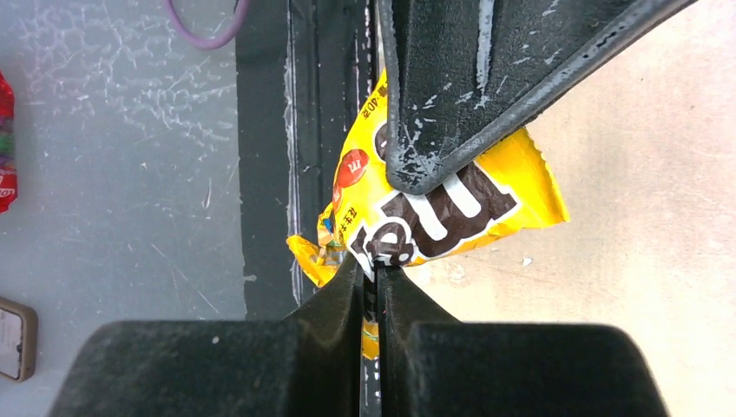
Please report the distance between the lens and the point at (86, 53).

34.3 centimetres

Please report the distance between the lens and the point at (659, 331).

22.3 centimetres

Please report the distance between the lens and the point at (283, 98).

28.3 centimetres

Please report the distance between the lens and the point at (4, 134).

37.2 centimetres

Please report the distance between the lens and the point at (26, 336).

37.8 centimetres

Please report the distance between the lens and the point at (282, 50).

28.0 centimetres

